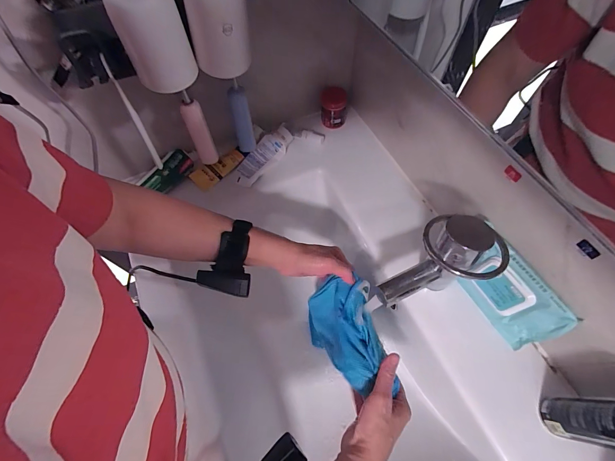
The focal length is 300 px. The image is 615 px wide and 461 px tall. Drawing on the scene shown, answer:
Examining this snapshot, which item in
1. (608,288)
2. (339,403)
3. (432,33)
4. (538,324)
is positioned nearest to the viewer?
(608,288)

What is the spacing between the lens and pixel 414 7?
16.18 inches

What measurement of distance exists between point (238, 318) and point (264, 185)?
258 millimetres

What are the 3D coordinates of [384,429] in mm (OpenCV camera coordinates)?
(81, 212, 320)

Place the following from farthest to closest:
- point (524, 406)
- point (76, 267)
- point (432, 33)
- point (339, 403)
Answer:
point (432, 33)
point (339, 403)
point (524, 406)
point (76, 267)

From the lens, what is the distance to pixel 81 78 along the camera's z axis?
14.21 inches

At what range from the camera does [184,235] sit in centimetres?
37.2

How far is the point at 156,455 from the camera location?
0.875 feet

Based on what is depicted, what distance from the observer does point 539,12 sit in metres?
0.396

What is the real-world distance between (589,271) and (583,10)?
295 mm

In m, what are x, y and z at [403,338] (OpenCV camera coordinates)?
(0.161, 0.183, 0.507)

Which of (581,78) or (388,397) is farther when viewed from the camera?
(581,78)

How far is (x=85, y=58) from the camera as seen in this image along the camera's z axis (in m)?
0.344

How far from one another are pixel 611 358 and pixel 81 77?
690 millimetres

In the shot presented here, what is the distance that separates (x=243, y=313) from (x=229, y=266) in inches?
8.43

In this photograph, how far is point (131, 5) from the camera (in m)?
0.269

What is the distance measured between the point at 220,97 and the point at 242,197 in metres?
0.185

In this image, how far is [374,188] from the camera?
0.573 meters

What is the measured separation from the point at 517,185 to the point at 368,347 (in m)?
0.267

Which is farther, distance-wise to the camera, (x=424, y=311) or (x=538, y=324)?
(x=424, y=311)

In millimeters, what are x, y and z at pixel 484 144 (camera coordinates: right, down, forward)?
(213, -103, 363)

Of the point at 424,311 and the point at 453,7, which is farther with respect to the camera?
the point at 453,7

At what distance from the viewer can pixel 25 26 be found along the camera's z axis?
0.347 meters
